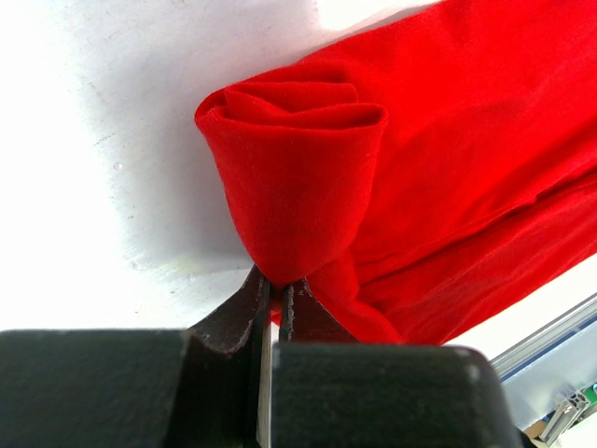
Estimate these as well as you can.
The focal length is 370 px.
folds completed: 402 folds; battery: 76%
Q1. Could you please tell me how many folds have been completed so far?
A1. So far, 402 folds have been completed.

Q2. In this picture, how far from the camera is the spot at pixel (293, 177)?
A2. About 0.107 m.

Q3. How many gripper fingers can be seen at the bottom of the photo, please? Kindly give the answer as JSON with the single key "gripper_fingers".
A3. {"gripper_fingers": 2}

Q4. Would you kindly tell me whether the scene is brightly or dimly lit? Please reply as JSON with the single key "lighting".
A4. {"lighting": "bright"}

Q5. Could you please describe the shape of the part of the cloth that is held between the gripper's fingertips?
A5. A pinched, folded bunch, narrowing downwards

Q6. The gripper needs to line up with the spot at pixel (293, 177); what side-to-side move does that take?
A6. 0.005 m to the right.

